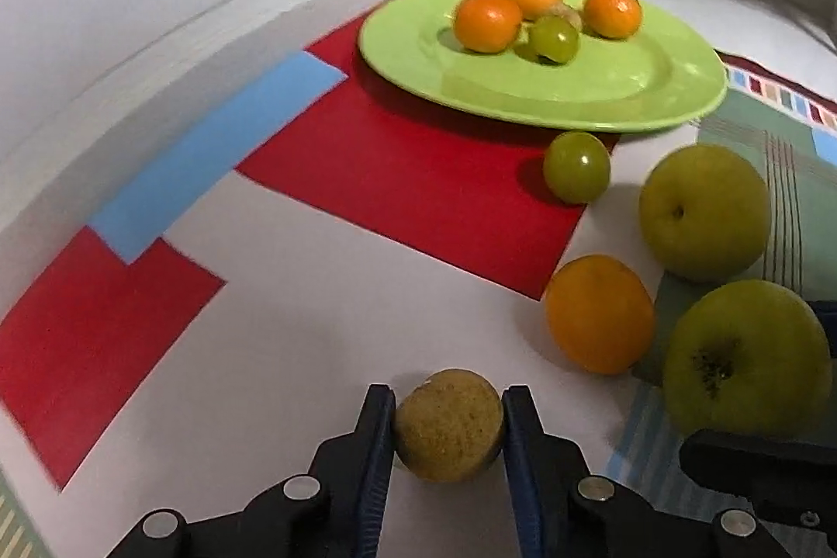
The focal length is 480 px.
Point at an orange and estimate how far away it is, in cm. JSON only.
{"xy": [597, 309], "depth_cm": 12.6}
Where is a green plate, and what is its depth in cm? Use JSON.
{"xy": [662, 78], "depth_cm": 23.9}
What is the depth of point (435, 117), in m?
0.225
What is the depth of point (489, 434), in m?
0.106
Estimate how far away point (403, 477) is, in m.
0.124
